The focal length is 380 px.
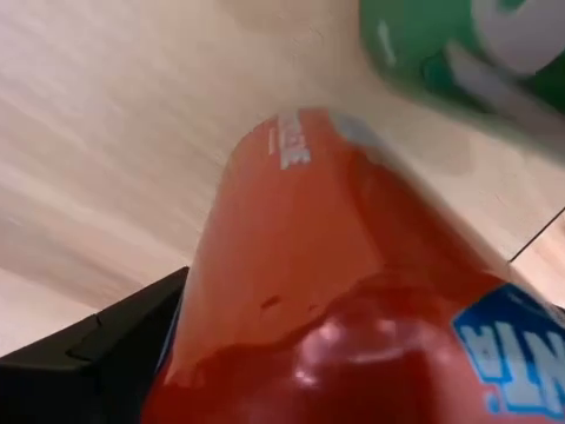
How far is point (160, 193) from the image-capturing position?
0.466 feet

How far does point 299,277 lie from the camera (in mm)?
57

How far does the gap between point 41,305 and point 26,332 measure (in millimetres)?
22

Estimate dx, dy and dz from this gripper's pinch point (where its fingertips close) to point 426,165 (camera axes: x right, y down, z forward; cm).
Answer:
(4.4, -3.8, 3.9)

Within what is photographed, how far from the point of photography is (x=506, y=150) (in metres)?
0.149

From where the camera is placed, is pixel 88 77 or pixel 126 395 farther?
pixel 88 77

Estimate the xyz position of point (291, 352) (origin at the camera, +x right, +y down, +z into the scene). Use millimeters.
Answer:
(1, 18, 50)

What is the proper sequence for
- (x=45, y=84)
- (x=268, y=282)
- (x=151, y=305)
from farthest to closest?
1. (x=45, y=84)
2. (x=151, y=305)
3. (x=268, y=282)

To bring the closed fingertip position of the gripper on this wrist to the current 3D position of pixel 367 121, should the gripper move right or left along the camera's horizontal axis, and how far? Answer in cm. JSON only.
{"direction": "right", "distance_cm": 1.9}

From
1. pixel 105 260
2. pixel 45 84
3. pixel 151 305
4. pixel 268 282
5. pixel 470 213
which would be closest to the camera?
pixel 268 282

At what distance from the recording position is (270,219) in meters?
0.072

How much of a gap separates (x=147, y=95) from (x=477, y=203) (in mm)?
134

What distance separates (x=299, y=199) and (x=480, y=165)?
109 millimetres

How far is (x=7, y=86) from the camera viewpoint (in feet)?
0.399

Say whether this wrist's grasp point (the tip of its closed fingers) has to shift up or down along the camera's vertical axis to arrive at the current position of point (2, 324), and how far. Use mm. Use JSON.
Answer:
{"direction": "down", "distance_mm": 43}

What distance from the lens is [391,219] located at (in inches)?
2.65

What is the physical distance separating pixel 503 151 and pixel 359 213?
11.2 centimetres

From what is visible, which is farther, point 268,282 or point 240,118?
point 240,118

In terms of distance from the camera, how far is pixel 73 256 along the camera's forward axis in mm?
198

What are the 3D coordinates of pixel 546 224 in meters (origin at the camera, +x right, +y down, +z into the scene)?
(0.118, 0.005, 0.167)

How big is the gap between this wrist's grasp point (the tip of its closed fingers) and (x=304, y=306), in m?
0.057

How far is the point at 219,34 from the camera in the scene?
4.77 inches

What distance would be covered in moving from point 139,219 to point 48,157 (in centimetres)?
3.7

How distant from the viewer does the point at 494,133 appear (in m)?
0.145

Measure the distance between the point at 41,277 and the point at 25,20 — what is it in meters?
0.136

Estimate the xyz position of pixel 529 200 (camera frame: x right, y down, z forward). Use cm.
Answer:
(10.5, -0.5, 16.0)
